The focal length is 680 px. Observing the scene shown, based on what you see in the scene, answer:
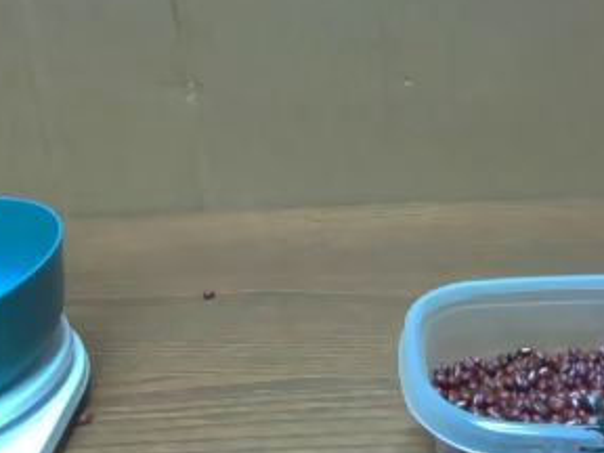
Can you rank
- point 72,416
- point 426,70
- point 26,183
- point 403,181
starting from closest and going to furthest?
point 72,416, point 426,70, point 403,181, point 26,183

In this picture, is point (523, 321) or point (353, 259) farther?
point (353, 259)

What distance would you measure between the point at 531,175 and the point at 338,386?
12.07 inches

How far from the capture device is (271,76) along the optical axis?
59.3cm

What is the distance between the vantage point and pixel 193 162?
2.077ft

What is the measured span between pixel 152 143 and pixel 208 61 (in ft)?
0.32

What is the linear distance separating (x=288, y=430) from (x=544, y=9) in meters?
0.39

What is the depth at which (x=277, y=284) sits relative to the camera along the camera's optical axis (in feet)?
1.68

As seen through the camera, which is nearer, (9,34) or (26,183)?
(9,34)

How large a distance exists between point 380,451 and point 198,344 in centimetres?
15.1

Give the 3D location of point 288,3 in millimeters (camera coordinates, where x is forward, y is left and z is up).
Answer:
(565, 12, 185)

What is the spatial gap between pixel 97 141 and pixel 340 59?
24.0 centimetres

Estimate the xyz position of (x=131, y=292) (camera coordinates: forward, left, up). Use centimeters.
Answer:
(52.0, 13.3, -5.1)

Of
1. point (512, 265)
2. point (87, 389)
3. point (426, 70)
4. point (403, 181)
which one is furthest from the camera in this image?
point (403, 181)

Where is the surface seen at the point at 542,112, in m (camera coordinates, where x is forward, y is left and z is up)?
(0.582, -0.200, 0.096)

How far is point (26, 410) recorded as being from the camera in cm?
35.3

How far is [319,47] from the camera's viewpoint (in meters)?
0.58

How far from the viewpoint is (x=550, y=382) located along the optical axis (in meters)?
0.33

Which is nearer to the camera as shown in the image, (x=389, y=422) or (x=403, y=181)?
(x=389, y=422)

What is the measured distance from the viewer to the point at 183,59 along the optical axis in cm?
59.4

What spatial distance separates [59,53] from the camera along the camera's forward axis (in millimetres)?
603

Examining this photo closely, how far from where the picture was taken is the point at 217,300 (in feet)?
1.63

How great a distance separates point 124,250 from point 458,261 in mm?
281
